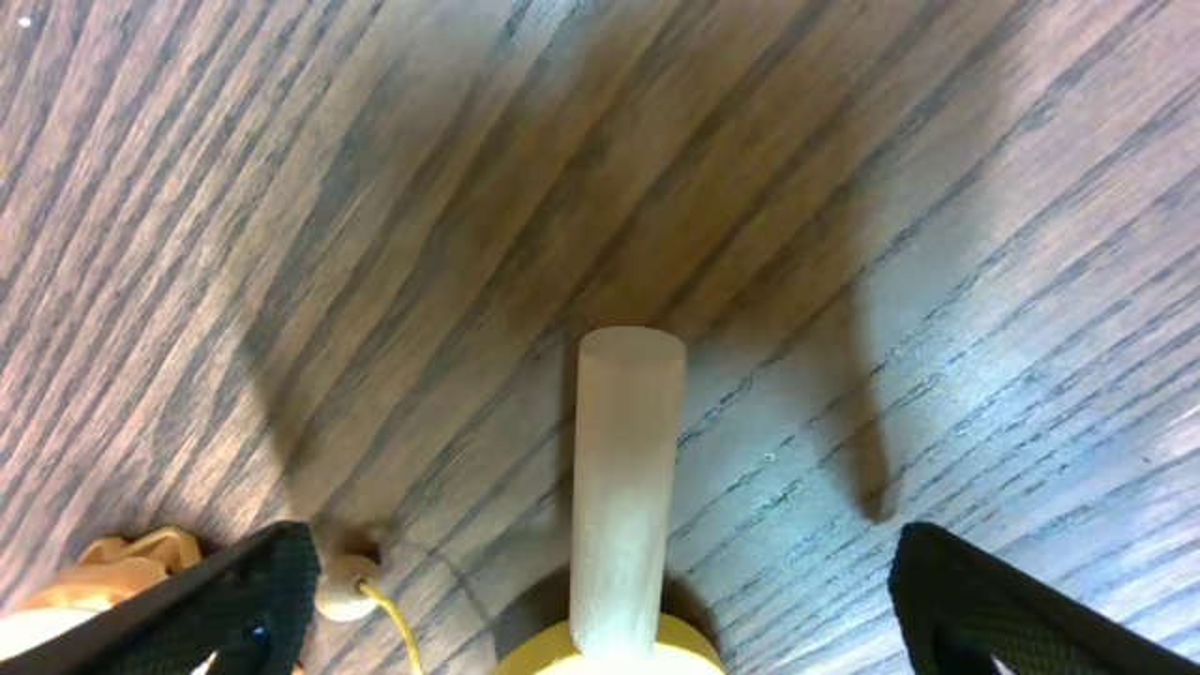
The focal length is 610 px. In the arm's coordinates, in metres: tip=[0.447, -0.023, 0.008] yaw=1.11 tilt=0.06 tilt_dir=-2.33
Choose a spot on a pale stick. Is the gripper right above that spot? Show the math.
Pale stick: pixel (623, 471)
Where the gripper would land: (593, 558)
Offset right in the picture ~ 0.004 m
Offset up in the picture ~ 0.017 m
Picture right, in the arm's axes = (cos(yaw), sin(yaw)) = (cos(1.11), sin(1.11)) = (0.445, 0.896)
Picture up, in the arm's axes = (-sin(yaw), cos(yaw)) = (-0.896, 0.445)
Move = offset right * picture right + offset up * picture up = 0.004 * (0.445, 0.896) + 0.017 * (-0.896, 0.445) = (-0.013, 0.011) m
New position = tip + move = (0.447, -0.023) + (-0.013, 0.011) = (0.434, -0.012) m
Length of the move = sqrt((-0.013)**2 + 0.011**2) = 0.017 m
Lined up (within 0.02 m)? 0.017 < 0.02, so yes
